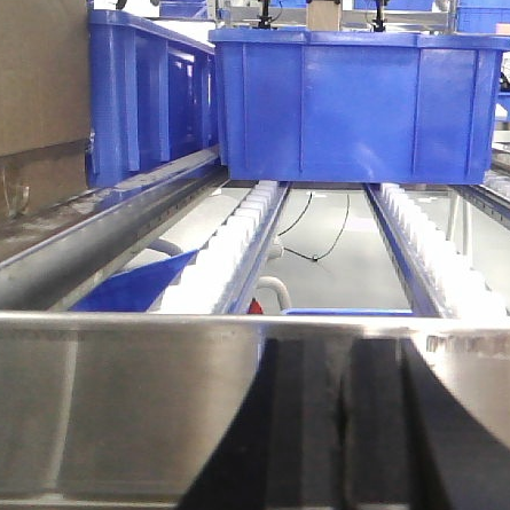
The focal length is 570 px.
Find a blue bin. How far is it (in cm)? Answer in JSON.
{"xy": [337, 107], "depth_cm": 67.5}
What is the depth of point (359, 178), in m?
0.703
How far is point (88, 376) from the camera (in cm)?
20.2
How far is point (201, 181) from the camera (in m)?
0.748
